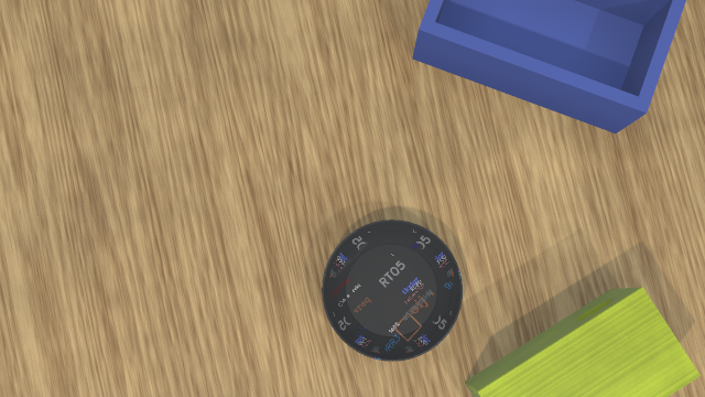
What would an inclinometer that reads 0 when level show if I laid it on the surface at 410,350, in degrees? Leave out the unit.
55
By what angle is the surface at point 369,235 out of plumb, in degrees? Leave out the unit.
39
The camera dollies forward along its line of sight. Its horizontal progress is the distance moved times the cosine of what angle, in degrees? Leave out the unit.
83
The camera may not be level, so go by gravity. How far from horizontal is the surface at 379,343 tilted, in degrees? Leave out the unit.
47
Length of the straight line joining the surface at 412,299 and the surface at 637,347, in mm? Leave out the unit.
138
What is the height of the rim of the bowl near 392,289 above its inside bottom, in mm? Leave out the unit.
17
